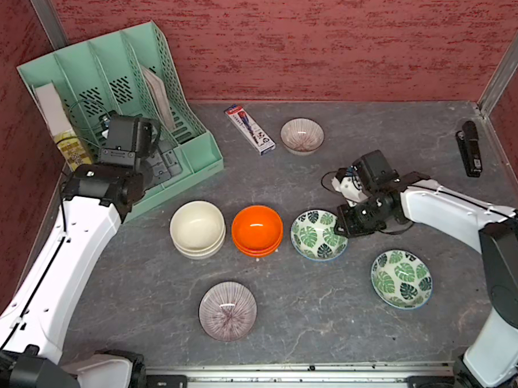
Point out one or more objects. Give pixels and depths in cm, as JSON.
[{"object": "orange bowl", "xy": [256, 231], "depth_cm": 92.8}, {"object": "cream bowl", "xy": [198, 227], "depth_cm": 92.7}, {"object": "black stapler", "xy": [467, 140], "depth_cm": 113.3}, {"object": "striped bowl front", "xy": [227, 310], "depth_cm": 84.3}]
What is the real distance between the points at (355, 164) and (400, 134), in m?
0.418
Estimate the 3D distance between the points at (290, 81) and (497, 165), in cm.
61.0
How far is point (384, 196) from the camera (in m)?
0.708
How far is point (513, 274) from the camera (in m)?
0.479
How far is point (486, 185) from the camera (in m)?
1.062
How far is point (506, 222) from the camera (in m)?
0.523
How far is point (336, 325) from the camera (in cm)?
84.1
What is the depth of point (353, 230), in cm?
83.0
